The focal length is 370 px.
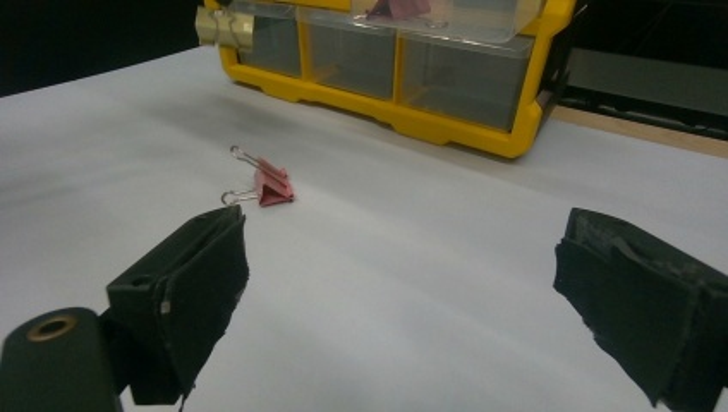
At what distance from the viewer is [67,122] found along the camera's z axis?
1.355 ft

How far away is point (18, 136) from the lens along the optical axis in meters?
0.391

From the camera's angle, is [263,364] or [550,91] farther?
[550,91]

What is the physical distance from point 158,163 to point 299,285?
0.677 ft

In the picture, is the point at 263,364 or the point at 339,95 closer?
the point at 263,364

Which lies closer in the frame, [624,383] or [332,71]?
[624,383]

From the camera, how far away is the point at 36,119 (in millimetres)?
422

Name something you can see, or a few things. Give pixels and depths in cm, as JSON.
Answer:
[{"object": "gold binder clip", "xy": [222, 28], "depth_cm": 34.5}]

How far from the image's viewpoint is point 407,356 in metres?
0.194

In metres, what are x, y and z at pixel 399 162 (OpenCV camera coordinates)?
(0.033, -0.040, 0.341)

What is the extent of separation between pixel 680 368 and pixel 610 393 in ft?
0.479

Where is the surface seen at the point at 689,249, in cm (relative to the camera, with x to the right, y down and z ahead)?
(22.0, 3.0, 25.0)

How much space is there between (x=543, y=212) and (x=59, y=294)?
0.334 metres

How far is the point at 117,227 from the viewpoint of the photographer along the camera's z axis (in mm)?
276

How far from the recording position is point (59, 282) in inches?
9.30

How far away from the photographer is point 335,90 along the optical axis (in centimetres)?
41.7

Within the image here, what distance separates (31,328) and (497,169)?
324 millimetres

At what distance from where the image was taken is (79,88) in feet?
1.618
